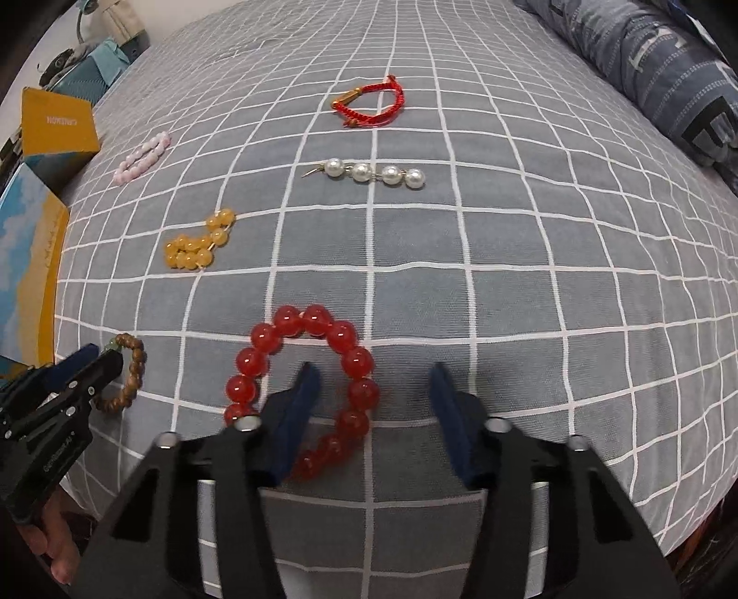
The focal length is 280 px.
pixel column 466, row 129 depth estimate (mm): 174
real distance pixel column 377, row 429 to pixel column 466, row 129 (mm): 201
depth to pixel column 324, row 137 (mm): 174
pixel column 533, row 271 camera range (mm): 132
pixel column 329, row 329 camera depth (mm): 122
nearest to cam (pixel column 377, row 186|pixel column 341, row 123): pixel column 377, row 186
